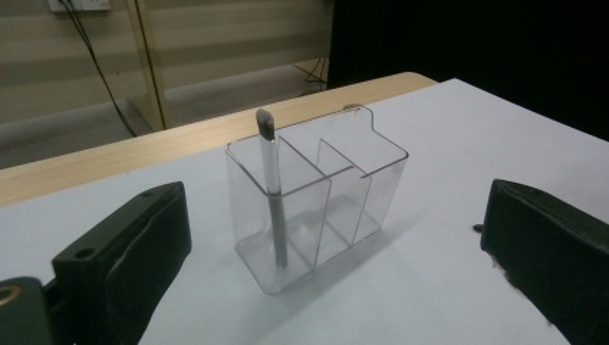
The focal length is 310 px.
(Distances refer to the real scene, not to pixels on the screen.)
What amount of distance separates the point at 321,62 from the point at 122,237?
7.052 feet

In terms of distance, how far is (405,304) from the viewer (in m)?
0.236

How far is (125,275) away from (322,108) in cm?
47.6

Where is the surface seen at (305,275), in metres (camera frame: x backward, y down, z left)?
(-0.247, 0.081, 0.000)

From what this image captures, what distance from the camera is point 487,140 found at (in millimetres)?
441

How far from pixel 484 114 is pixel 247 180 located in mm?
468

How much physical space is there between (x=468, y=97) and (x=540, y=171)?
0.210m

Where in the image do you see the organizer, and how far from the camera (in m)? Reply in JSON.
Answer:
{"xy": [316, 196], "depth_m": 0.189}

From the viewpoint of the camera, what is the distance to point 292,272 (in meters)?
0.229

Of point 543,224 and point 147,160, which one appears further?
point 147,160

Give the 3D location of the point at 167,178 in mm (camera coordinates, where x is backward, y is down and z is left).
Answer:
(-318, 7, 141)

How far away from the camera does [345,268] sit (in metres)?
0.256

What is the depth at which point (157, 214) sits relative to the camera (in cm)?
7.3

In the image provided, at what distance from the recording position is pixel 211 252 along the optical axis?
0.836 ft

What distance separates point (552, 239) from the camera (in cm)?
6.8

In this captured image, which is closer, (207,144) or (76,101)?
(207,144)

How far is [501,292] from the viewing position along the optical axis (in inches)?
9.91

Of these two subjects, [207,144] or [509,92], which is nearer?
[207,144]
